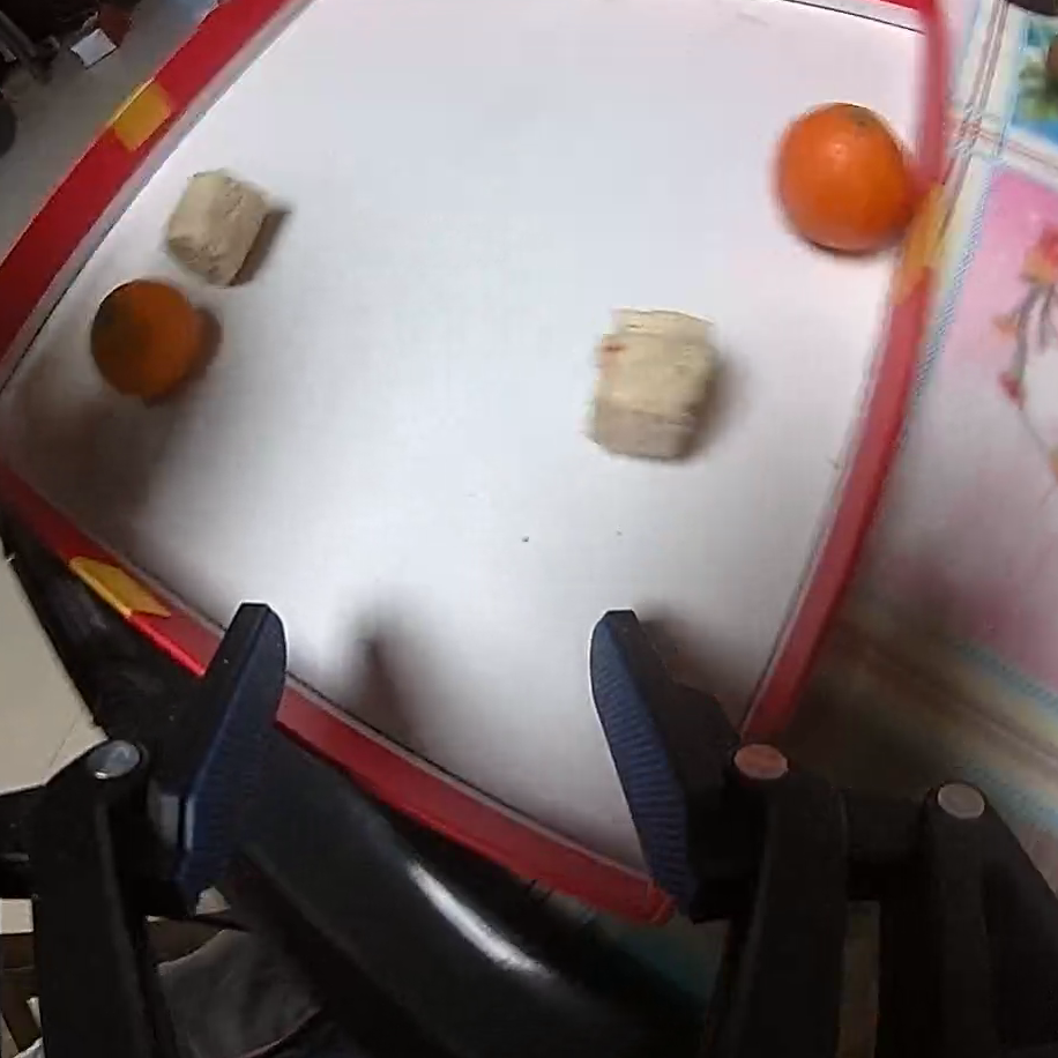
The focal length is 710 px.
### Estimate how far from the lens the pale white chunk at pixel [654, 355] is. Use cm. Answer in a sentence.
The pale white chunk at pixel [654, 355] appears at a camera distance of 12.1 cm.

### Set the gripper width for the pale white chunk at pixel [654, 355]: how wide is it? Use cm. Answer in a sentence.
The pale white chunk at pixel [654, 355] is approximately 2.0 cm in width.

